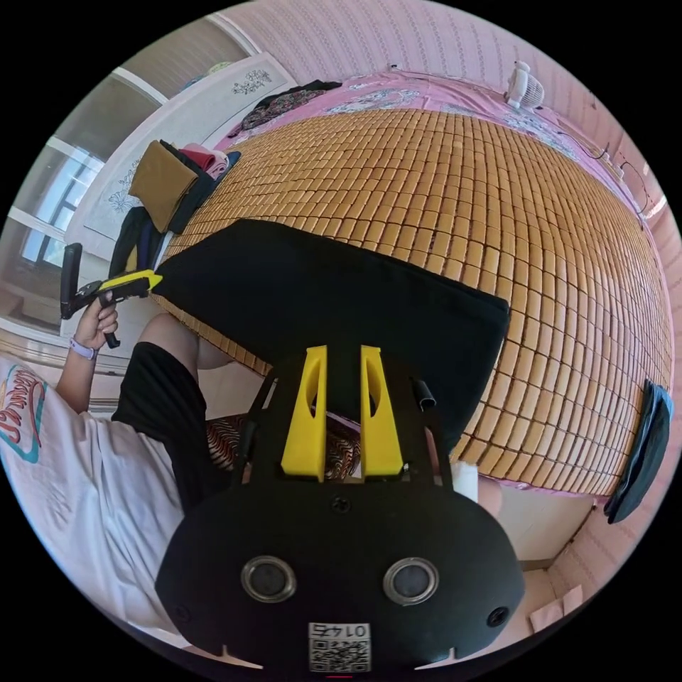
(1) Pick the nearer of the spot at pixel <268, 222> and the spot at pixel <506, 442>.
Solution: the spot at pixel <506, 442>
(2) If I'm looking through this camera, how far away is the spot at pixel <214, 362>? A rough figure will do.
Solution: Maybe 52 centimeters.
(3) If I'm looking through this camera, how far away is the spot at pixel <214, 430>? A rough figure will do.
Solution: About 36 centimeters from the camera.
(4) Depth to the spot at pixel <461, 428>, please. A rough figure will do.
Solution: Roughly 17 centimeters.
(5) Tell me how far into the scene the spot at pixel <518, 327> sits, measured from the camera. A rough figure will do.
Solution: About 18 centimeters from the camera.
(6) What's the 3D distance the spot at pixel <214, 430> to the spot at pixel <506, 442>? A rough figure will do.
Solution: My estimate is 51 centimeters.
(7) How far does the camera sit from the spot at pixel <434, 313>? A rough figure will do.
Solution: Its depth is about 20 centimeters.
